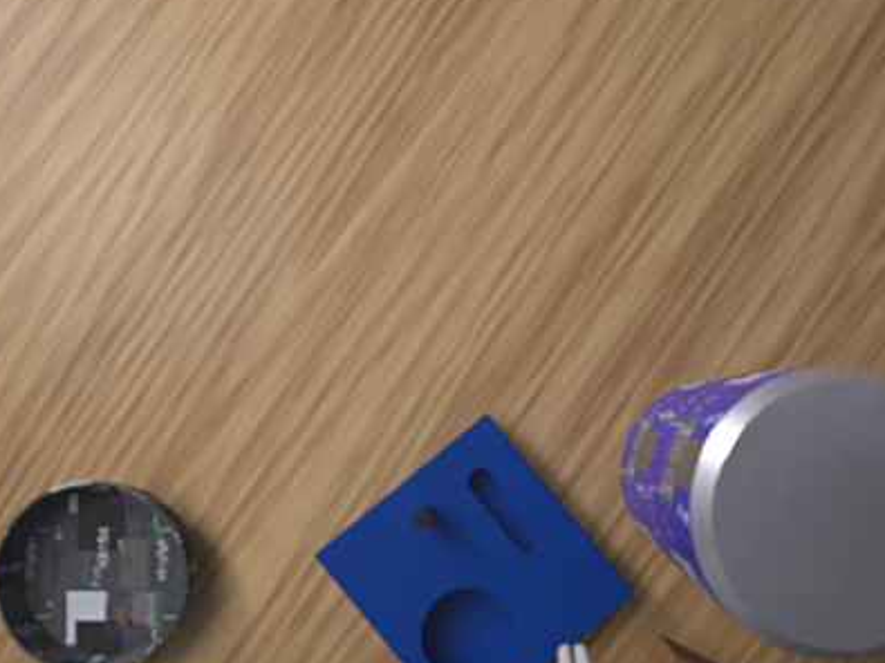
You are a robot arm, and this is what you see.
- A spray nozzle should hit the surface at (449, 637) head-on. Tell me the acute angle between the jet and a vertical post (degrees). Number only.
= 0
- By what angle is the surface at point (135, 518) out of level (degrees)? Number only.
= 0
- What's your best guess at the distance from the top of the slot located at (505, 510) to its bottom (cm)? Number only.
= 0.8
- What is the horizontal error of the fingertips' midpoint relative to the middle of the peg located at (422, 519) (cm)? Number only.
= 4.6
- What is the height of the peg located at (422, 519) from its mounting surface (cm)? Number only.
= 1.4
